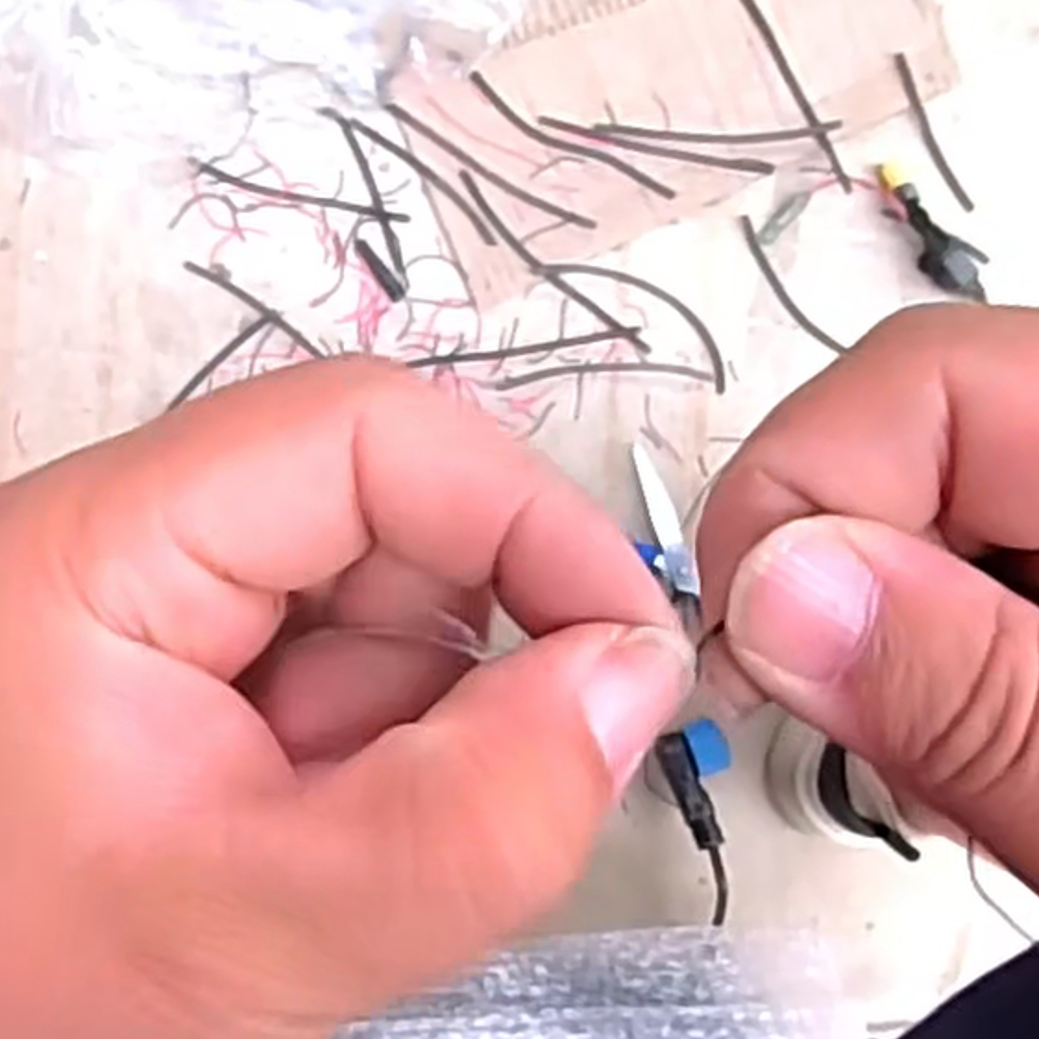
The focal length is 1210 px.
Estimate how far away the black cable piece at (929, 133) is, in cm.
67.8
